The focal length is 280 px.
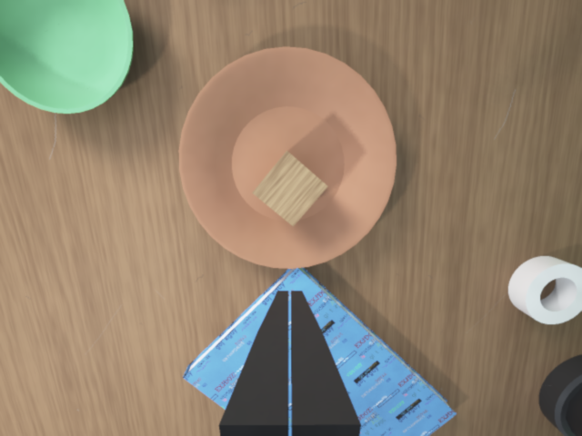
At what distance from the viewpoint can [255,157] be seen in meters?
0.222

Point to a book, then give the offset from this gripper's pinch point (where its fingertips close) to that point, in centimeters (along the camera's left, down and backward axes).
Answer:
(355, 354), offset (-5.8, 9.0, -12.9)

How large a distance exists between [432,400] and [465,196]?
0.193m

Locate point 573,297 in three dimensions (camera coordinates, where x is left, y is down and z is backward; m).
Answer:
(-0.246, 0.069, -0.241)

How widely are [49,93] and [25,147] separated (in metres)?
0.054

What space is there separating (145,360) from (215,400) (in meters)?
0.077

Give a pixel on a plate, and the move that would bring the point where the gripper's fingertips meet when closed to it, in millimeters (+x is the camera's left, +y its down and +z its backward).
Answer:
[298, 122], offset (-7, -109, -97)

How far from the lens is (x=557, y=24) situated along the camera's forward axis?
211 millimetres

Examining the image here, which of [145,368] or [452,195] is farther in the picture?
[145,368]

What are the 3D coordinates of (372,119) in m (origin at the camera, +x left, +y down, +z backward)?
(-0.060, -0.073, -0.205)

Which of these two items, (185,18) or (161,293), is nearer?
(185,18)

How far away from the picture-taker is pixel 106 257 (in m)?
0.241

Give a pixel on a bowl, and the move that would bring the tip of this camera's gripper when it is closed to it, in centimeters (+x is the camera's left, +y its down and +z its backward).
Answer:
(65, 52), offset (16.6, -15.6, -8.3)

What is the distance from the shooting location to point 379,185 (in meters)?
0.215

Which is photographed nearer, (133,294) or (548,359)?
(133,294)

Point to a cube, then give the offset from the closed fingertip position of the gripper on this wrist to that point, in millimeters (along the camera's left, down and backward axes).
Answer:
(289,189), offset (0, -53, -70)

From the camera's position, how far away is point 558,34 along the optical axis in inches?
8.37

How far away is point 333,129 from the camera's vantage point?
0.719 feet

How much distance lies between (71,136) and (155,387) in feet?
0.785

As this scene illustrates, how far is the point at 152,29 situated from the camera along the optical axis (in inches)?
8.07

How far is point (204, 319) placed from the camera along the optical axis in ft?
0.838
